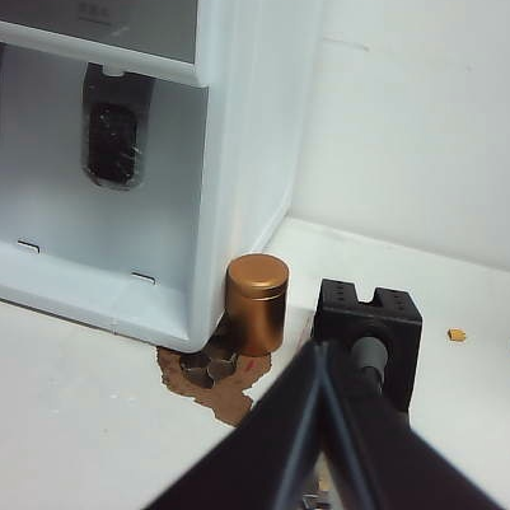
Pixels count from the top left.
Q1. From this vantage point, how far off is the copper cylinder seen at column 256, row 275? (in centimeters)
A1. About 42.4 cm.

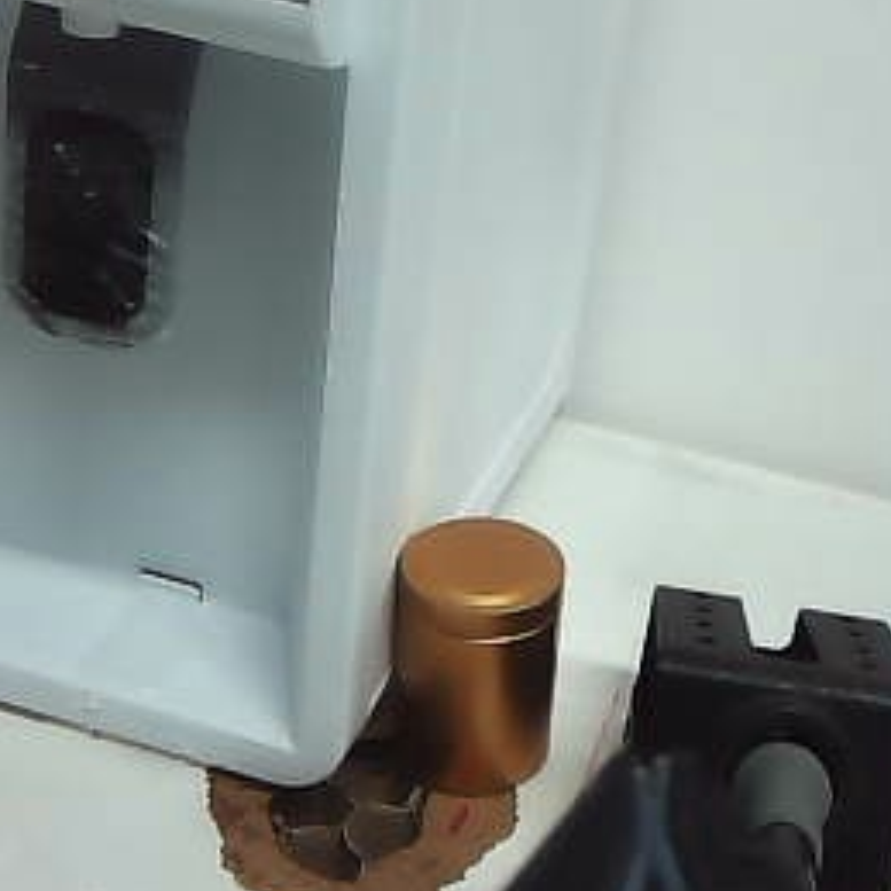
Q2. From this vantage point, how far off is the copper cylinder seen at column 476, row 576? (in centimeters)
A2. About 42.5 cm.

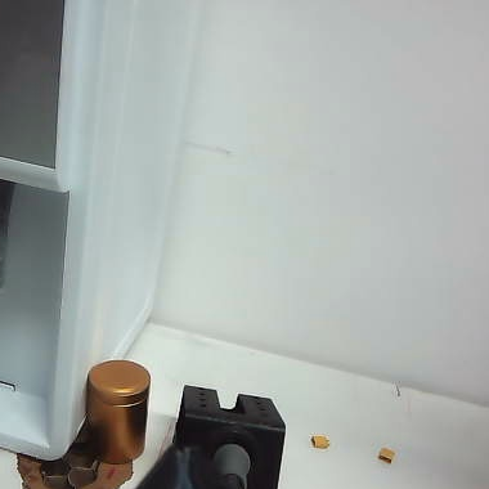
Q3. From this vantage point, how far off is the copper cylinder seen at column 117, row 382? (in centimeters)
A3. About 42.3 cm.

